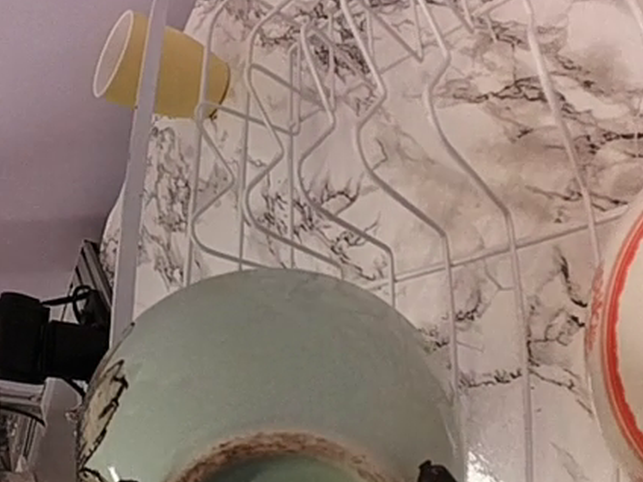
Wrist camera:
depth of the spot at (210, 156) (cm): 44
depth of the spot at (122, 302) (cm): 23
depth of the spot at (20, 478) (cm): 69
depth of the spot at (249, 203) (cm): 37
